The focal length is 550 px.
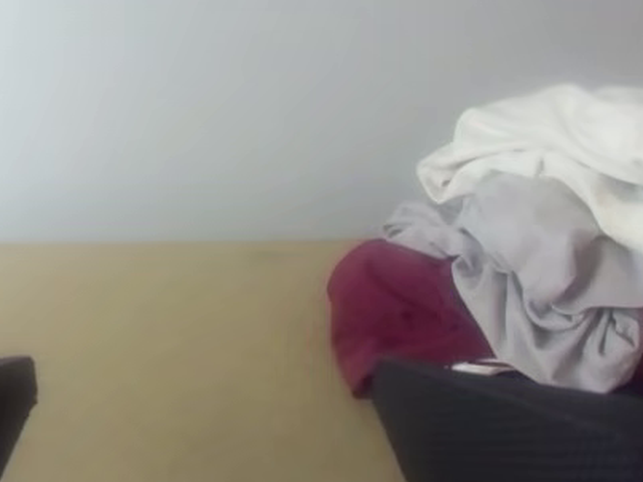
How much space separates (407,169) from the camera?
0.67 m

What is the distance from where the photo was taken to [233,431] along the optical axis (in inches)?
11.73

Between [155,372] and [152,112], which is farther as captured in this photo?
[152,112]

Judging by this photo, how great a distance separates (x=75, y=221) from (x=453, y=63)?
20.91 inches

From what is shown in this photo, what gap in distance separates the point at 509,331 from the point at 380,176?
16.00 inches

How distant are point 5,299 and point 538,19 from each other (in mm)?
676

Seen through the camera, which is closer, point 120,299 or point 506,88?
point 120,299

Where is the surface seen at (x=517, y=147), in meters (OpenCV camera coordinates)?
(0.127, -0.058, 0.332)

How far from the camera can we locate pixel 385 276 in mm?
366

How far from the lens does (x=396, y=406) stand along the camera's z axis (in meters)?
0.10

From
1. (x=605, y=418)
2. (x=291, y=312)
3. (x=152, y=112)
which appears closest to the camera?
(x=605, y=418)

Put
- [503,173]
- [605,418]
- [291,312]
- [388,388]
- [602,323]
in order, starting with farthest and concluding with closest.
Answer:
[291,312] → [503,173] → [602,323] → [388,388] → [605,418]

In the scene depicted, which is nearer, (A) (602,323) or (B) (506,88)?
(A) (602,323)

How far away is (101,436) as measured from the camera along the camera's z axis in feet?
0.93

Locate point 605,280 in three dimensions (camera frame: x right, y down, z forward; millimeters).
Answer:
(145, 19, 249)

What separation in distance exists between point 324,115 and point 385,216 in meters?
0.15

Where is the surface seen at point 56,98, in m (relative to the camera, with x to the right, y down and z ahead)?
(-0.332, -0.185, 0.624)

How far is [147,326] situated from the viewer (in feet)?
1.33

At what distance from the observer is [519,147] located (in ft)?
1.09

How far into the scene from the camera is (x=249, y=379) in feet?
1.14

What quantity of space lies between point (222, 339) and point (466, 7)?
481 millimetres

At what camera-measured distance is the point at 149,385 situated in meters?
0.34

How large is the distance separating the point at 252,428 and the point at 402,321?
11.5cm
